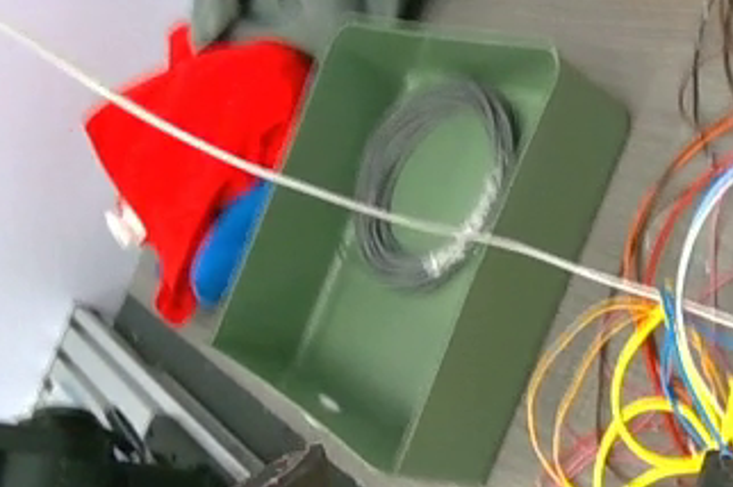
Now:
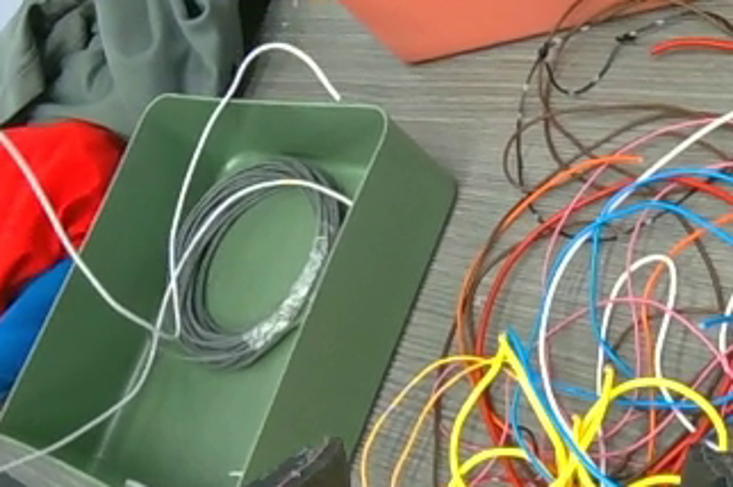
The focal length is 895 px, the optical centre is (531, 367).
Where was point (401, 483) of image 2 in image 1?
[567, 421]
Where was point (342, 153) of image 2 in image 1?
[518, 79]
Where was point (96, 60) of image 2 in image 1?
out of view
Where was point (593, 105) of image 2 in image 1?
out of view
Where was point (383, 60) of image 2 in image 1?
out of view
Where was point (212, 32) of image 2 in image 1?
out of view
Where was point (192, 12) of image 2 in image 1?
out of view
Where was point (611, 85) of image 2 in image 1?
out of view
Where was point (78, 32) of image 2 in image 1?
out of view
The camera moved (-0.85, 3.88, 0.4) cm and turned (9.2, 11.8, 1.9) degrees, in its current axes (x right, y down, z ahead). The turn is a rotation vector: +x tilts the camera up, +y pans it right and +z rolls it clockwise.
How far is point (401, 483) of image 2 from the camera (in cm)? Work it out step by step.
In image 1: (567, 421)
Lens distortion: small
With the camera's turn undone = (567, 421) rotated by (-9.2, -11.8, -1.9) degrees = (384, 572)
Parallax in y = 572 - 483 = 89 px
Pixels from centre = 572 - 367 = 205 px
Depth = (focal length · move down - pixels from centre · move ahead) / parallax = (895 · 3.88 - 205 · 0.4) / 89 = (3472.6 - 82) / 89 = 3390.6 / 89 = 38.1 cm
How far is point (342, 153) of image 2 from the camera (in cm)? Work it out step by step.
In image 1: (518, 79)
Lens distortion: small
With the camera's turn undone = (518, 79) rotated by (-9.2, -11.8, -1.9) degrees = (327, 230)
Parallax in y = 230 - 153 = 77 px
Pixels from centre = 230 - 367 = -137 px
Depth = (focal length · move down - pixels from centre · move ahead) / parallax = (895 · 3.88 - (-137) · 0.4) / 77 = (3472.6 - (-54.8)) / 77 = 3527.4 / 77 = 45.8 cm
